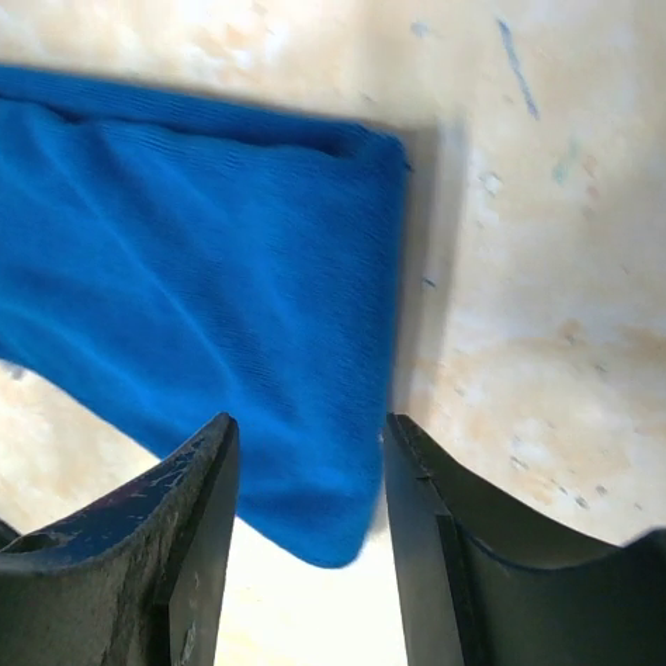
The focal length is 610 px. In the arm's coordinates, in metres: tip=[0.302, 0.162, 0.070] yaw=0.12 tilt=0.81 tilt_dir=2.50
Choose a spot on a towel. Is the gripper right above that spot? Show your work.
Towel: at (166, 225)
Where the gripper would land: (425, 357)
Gap right in the picture ≈ -0.104 m
Gap up in the picture ≈ 0.033 m
Picture right, in the arm's axes = (cos(yaw), sin(yaw)) = (cos(0.12), sin(0.12)) = (0.993, 0.120)
Picture up, in the arm's axes = (-sin(yaw), cos(yaw)) = (-0.120, 0.993)
Move = gap right × picture right + gap up × picture up = -0.104 × (0.993, 0.120) + 0.033 × (-0.120, 0.993) = (-0.107, 0.020) m
Goal = tip + move = (0.302, 0.162) + (-0.107, 0.020) = (0.195, 0.182) m
Length of the move = √((-0.107)² + 0.020²) = 0.109 m
Lined up (within 0.02 m)? 0.109 ≥ 0.02, so no
